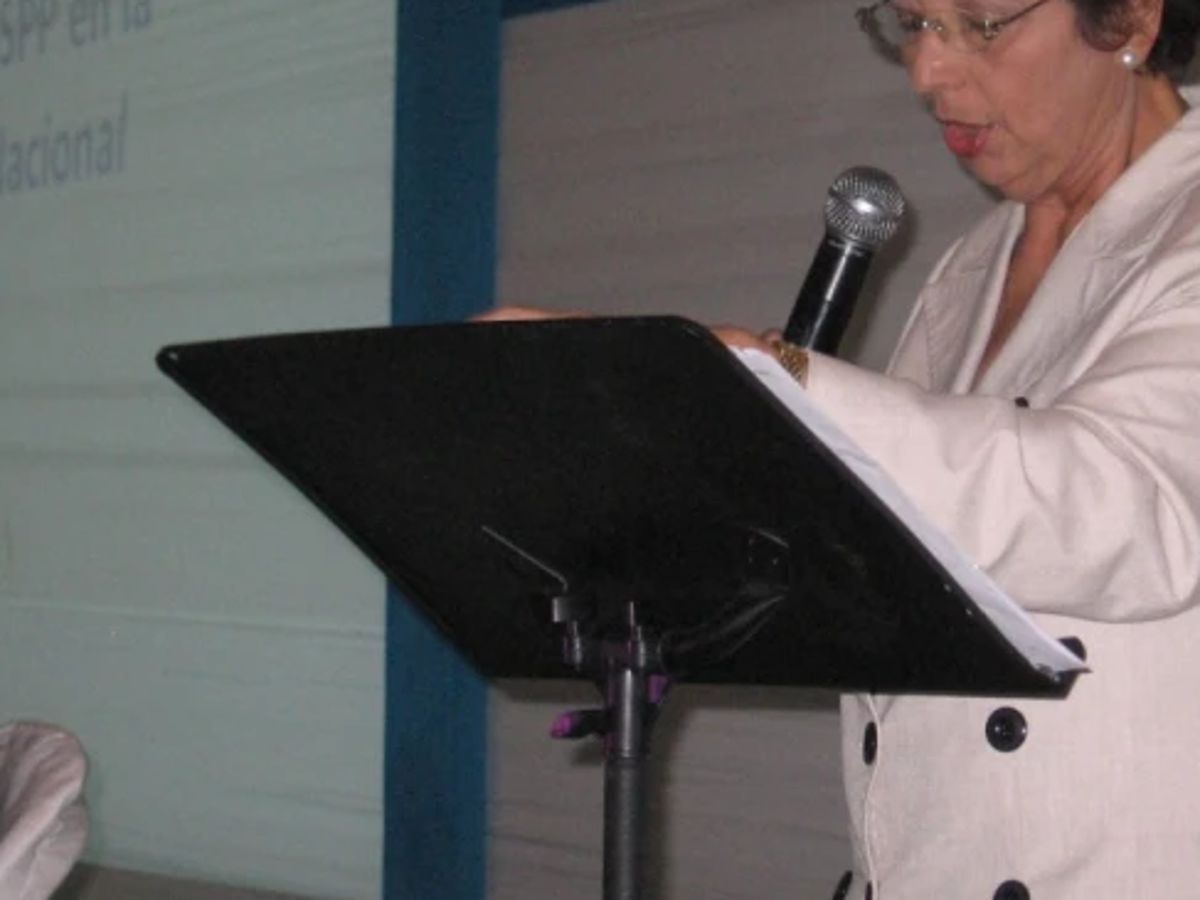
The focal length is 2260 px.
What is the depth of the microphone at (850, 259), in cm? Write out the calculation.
Edge pixels: (877, 167), (818, 352)
True size parallel to the image plane ≈ 13.5 cm
Size in the image = sqrt((877 - 818)^2 + (352 - 167)^2) = 194 px
Distance = focal length * true size / size in the image = 2260 * 13.5 / 194 = 157.3 cm
